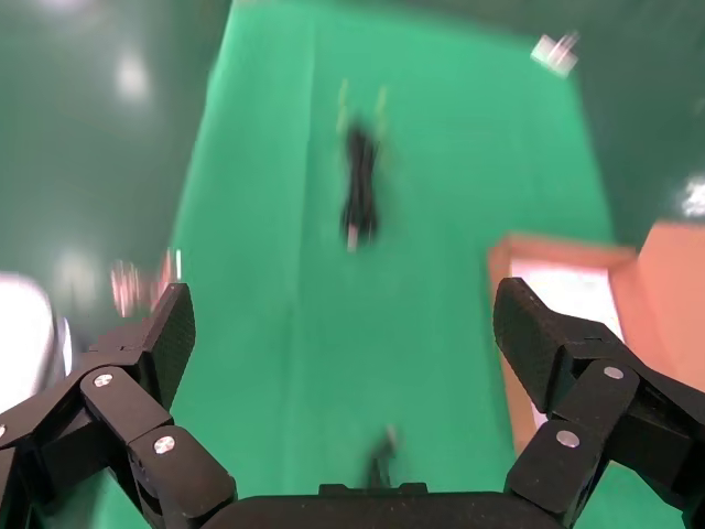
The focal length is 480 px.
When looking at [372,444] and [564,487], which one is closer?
[564,487]

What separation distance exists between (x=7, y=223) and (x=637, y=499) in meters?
0.74

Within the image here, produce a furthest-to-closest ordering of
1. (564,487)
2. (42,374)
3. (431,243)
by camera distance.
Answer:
(431,243), (42,374), (564,487)

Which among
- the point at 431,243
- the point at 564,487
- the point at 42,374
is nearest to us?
the point at 564,487

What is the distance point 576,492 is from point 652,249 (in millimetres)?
657

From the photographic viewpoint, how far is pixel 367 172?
66.5 centimetres

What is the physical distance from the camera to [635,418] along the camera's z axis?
3.95 inches

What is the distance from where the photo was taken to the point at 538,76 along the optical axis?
88.0cm

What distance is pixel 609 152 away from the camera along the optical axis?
0.81 m

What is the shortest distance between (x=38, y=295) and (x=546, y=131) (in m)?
0.76

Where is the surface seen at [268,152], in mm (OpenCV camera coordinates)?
(-115, -151, 643)

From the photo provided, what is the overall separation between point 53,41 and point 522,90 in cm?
74.5

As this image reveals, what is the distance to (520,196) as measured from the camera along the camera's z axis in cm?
71.1

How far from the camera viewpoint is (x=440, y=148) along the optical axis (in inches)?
28.53

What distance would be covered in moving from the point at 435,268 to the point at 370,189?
0.455 ft

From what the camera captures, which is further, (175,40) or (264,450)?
(175,40)

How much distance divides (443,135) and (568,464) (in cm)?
70.7

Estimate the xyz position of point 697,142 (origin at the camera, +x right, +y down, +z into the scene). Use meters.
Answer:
(0.596, -0.211, 0.881)

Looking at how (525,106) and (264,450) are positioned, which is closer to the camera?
(264,450)

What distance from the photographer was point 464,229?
65.4 cm

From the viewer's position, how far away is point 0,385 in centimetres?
42.3

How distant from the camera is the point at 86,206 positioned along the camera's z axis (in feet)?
1.77

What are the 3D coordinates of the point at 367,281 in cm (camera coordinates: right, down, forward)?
(1.6, 2.1, 57.8)
